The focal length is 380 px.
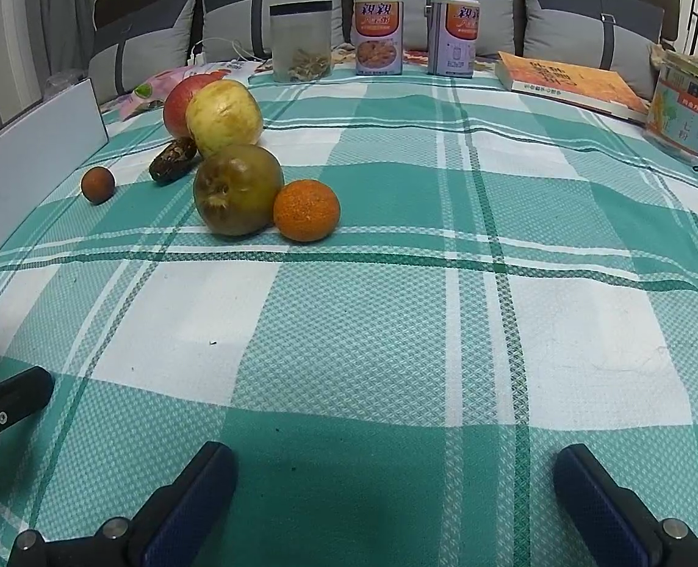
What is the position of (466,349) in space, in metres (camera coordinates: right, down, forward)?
(0.043, 0.024, 0.131)

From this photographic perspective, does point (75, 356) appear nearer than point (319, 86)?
Yes

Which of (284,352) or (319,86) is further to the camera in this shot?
(319,86)

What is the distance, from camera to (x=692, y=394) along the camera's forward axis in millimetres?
101

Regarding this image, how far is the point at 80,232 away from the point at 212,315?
7.00 inches

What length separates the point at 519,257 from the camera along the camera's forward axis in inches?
6.54

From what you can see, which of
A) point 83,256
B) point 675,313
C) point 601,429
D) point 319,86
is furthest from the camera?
point 319,86

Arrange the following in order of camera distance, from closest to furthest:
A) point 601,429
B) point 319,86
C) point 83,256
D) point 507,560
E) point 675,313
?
point 507,560 < point 601,429 < point 675,313 < point 83,256 < point 319,86

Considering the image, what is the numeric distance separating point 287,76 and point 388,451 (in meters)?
0.51

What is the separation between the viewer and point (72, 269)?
0.20m

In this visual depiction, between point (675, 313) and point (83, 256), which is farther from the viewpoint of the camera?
point (83, 256)

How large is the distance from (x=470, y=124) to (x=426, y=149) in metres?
0.08

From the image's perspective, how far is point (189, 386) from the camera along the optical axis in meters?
0.13

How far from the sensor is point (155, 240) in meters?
0.20

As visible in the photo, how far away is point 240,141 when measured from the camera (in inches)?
9.96

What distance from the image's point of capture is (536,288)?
15.1 cm

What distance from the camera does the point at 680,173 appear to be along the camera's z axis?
257 millimetres

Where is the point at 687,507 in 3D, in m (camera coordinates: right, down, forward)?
(0.115, 0.072, 0.071)

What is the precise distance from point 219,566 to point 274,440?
0.04 metres

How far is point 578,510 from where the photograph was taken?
7.3 cm

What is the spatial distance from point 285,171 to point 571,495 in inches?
9.42

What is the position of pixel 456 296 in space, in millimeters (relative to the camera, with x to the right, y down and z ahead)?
(44, 5, 150)

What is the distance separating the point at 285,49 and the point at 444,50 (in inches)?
8.37
